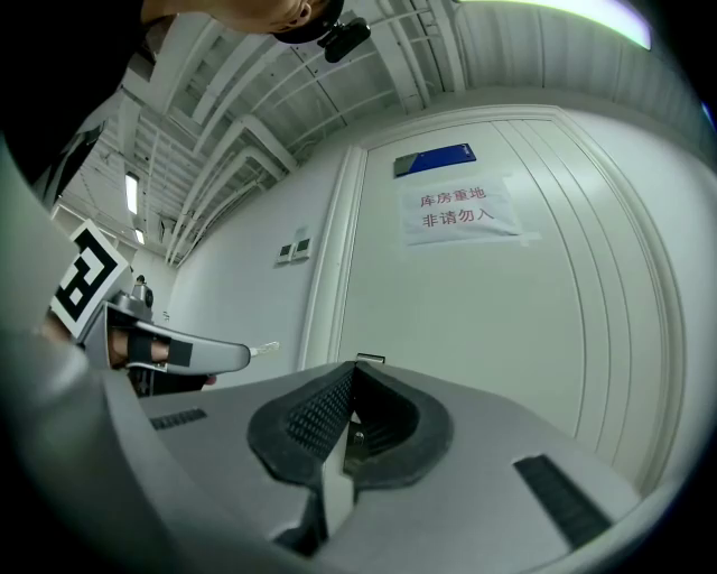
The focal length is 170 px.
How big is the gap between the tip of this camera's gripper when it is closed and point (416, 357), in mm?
285

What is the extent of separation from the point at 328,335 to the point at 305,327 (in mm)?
76

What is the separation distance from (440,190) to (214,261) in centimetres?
189.2

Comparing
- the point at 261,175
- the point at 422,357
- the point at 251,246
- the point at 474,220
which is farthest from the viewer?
the point at 261,175

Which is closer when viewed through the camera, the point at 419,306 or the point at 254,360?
the point at 419,306

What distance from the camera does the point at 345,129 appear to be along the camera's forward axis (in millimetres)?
965

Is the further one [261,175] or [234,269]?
[261,175]

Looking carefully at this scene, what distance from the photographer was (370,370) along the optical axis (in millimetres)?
91

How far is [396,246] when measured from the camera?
0.456 meters

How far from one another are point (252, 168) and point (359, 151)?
986mm

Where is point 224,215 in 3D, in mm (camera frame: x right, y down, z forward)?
(-1793, -881, 1824)

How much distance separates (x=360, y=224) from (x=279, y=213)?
61.2 centimetres

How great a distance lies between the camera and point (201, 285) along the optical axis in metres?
1.402

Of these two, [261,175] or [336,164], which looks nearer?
[336,164]

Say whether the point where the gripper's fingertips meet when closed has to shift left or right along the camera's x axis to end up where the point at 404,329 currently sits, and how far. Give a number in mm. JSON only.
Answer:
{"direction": "right", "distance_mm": 111}

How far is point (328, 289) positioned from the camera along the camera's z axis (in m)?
0.490

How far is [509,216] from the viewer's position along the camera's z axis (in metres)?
0.326

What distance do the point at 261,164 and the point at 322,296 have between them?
120.3 centimetres

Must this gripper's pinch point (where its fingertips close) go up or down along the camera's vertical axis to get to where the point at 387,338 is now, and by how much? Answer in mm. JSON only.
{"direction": "down", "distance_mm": 78}

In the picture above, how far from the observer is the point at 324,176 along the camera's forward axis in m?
0.790

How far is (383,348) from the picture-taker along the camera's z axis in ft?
1.235

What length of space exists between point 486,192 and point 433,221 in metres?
0.183

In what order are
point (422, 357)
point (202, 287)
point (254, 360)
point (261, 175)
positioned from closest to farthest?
point (422, 357)
point (254, 360)
point (261, 175)
point (202, 287)

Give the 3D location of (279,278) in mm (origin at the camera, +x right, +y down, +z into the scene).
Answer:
(-327, -14, 657)

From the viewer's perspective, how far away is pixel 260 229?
96.3 cm

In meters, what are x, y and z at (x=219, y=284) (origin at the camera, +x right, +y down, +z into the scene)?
(-1.062, 0.018, 1.069)

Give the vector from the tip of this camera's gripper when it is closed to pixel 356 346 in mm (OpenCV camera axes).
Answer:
(1, 110, 302)
